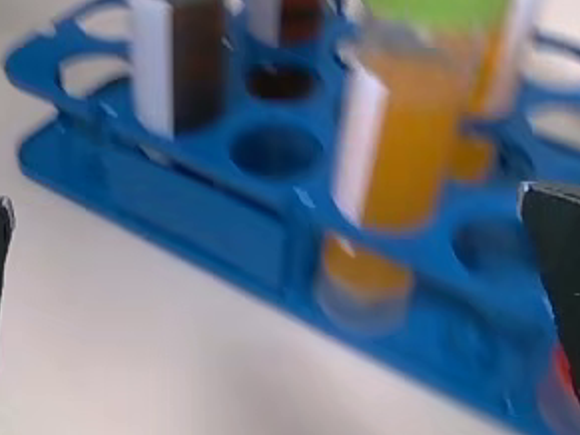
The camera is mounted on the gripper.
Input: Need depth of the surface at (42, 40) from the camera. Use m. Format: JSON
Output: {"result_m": 0.264}
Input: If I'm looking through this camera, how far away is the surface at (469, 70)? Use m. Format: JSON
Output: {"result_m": 0.183}
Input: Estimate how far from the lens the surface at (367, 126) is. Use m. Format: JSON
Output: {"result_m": 0.191}
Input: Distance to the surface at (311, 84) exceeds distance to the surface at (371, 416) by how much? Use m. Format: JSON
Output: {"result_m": 0.045}
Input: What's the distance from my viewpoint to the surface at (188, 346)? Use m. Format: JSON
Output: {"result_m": 0.234}
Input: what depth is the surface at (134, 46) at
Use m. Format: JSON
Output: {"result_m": 0.219}
